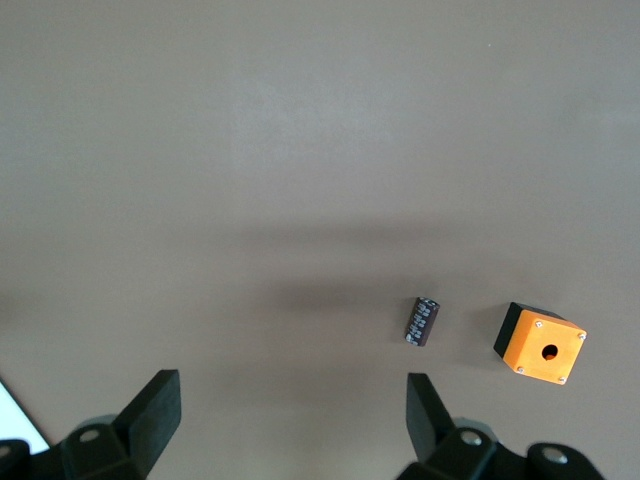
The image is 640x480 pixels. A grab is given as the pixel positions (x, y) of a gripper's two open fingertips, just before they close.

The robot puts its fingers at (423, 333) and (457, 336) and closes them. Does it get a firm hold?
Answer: No

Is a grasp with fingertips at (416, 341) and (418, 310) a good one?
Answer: No

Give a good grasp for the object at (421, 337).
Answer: [[404, 315], [435, 323]]

